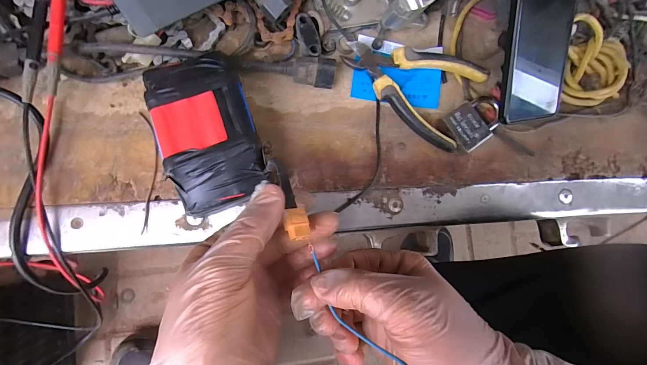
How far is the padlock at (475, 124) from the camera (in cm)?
33.2
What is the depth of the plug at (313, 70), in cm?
31.4
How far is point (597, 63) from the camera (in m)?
0.35
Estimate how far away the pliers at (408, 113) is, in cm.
32.3
